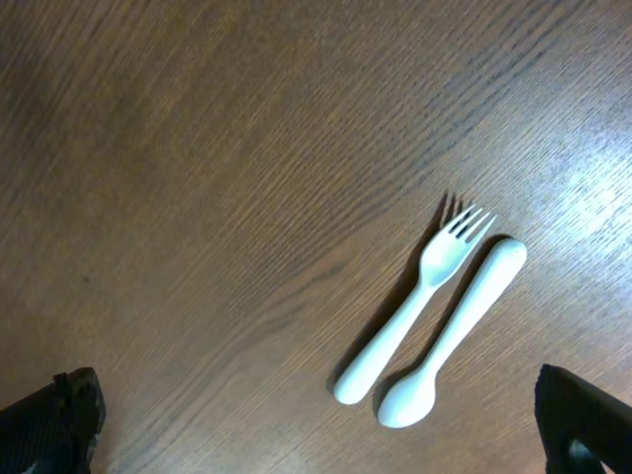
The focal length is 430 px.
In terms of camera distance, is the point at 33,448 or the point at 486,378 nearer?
the point at 33,448

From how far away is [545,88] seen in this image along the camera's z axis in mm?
229

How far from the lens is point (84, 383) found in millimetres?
88

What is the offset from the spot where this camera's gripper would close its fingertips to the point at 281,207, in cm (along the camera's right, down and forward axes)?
(-1.9, -5.2, 15.6)

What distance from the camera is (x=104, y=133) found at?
234 millimetres

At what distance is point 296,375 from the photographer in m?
0.294

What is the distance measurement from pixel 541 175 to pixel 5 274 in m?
0.331

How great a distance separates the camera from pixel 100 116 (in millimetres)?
230

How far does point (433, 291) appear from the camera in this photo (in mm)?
262

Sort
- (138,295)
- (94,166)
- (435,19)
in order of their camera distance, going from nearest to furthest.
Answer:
(435,19)
(94,166)
(138,295)

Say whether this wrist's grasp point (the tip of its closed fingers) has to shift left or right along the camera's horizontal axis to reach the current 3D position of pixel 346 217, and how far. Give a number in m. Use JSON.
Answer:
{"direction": "right", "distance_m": 0.020}

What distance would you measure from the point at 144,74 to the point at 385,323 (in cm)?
20.5

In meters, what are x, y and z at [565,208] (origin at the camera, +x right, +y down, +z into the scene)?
(0.147, -0.017, 0.254)

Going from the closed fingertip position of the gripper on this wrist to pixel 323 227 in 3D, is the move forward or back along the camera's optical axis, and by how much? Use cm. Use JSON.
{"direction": "forward", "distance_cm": 16.0}

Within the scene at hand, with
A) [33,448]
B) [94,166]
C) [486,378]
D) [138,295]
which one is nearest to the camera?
[33,448]

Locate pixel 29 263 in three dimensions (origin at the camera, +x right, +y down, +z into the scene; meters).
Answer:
(-0.179, 0.017, 0.261)

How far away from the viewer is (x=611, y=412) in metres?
0.073

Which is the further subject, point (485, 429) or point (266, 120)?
point (485, 429)

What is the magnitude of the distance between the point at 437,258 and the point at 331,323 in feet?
0.261

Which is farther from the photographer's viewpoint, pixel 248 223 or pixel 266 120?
pixel 248 223

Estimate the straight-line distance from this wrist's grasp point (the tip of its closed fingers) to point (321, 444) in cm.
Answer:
25.2

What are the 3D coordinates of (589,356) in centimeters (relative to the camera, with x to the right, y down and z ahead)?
(18.6, 8.1, 29.2)

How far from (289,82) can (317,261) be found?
10.5 cm

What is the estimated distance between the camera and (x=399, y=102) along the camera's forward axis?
9.08 inches

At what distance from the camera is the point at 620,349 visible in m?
0.290

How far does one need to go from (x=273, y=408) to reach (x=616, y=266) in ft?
0.802

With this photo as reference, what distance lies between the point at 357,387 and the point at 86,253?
0.195 m
